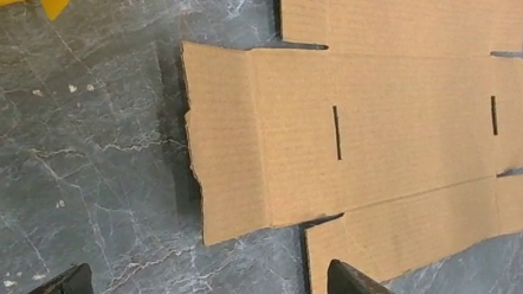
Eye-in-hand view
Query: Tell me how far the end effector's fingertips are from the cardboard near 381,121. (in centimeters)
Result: 18.5
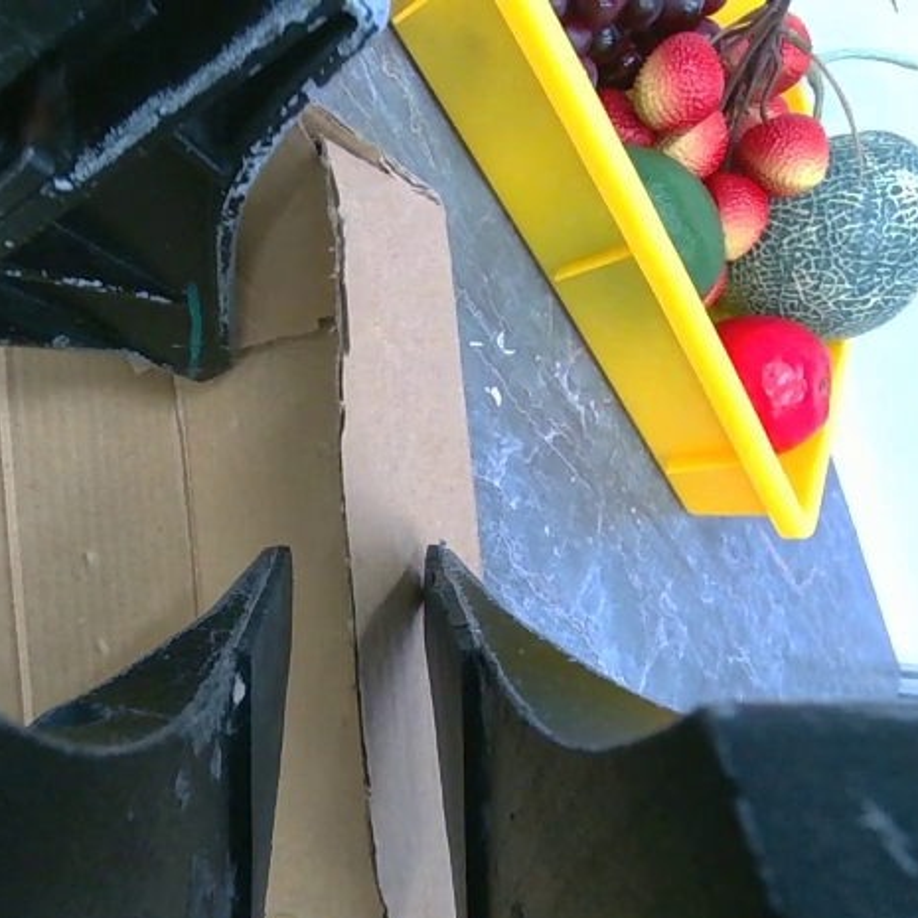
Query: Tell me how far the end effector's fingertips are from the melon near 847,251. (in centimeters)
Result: 36.6
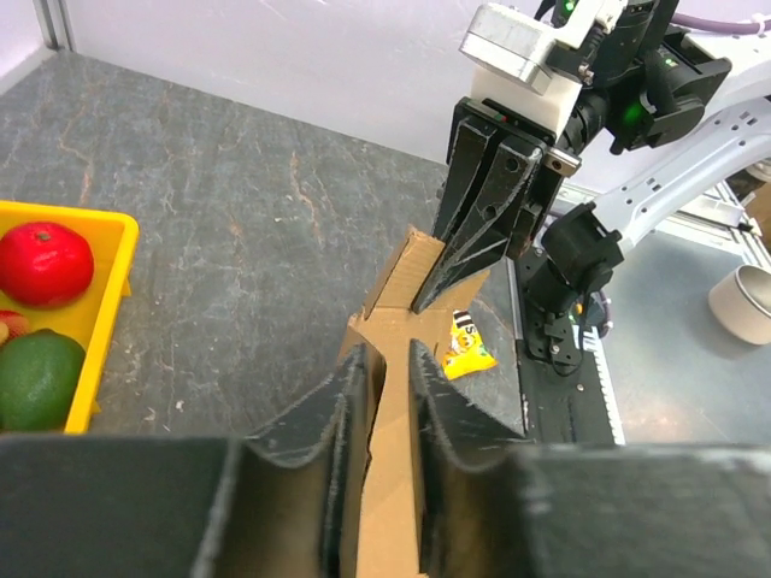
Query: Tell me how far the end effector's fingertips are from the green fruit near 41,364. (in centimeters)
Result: 33.9
